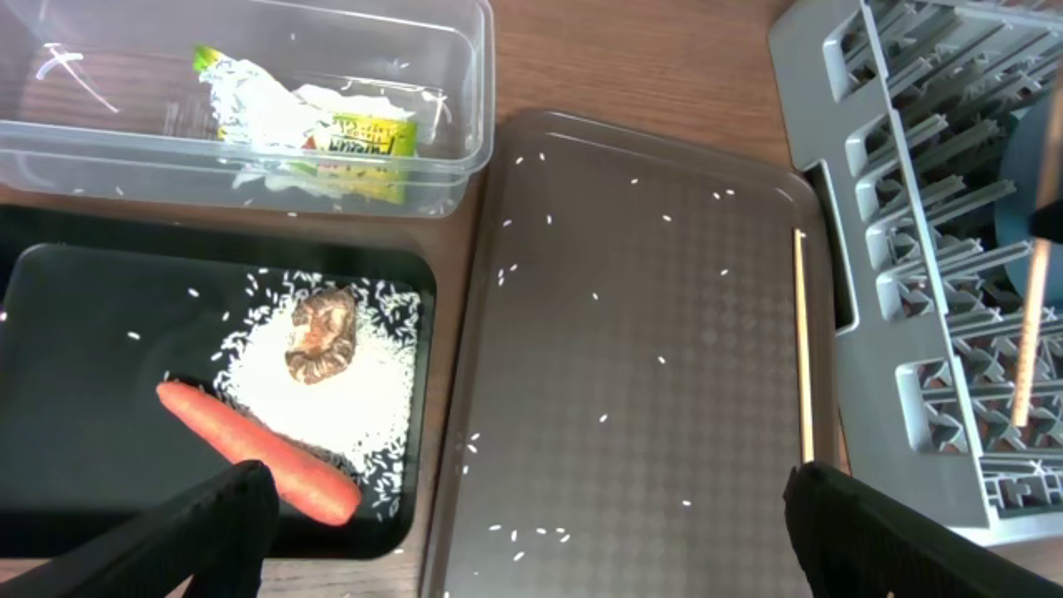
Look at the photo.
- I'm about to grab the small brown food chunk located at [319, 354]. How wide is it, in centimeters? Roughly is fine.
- About 4 centimeters, judging by the image.
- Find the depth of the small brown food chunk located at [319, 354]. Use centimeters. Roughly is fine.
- The camera is 34 centimeters from the small brown food chunk located at [319, 354].
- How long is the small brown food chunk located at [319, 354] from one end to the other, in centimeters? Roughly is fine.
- I'd guess 6 centimeters.
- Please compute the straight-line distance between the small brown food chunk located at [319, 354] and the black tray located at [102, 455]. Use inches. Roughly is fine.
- That's roughly 5 inches.
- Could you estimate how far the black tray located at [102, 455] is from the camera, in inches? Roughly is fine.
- 12 inches from the camera.
